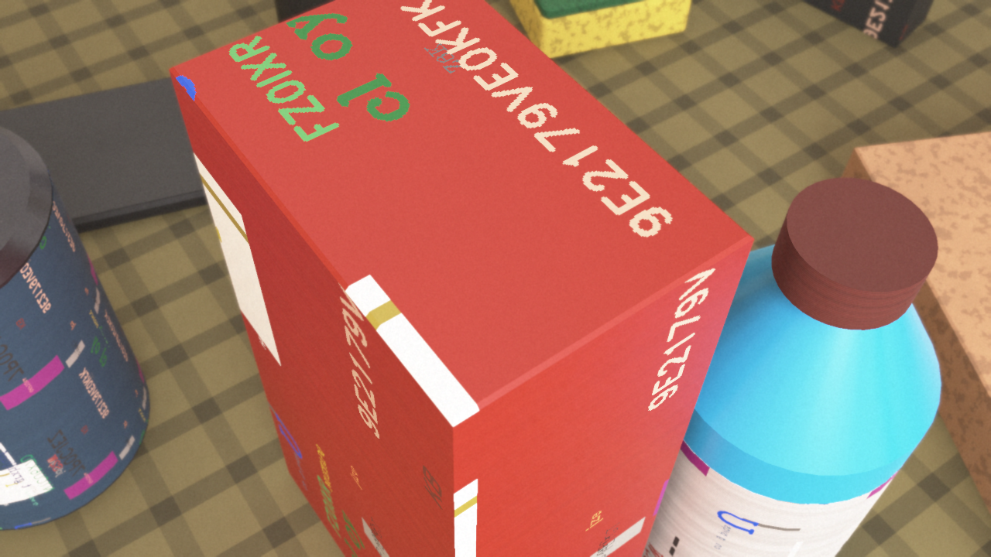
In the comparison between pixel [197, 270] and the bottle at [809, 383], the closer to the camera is the bottle at [809, 383].
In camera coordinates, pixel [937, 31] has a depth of 474 mm.
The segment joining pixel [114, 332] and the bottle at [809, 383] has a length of 200 mm.
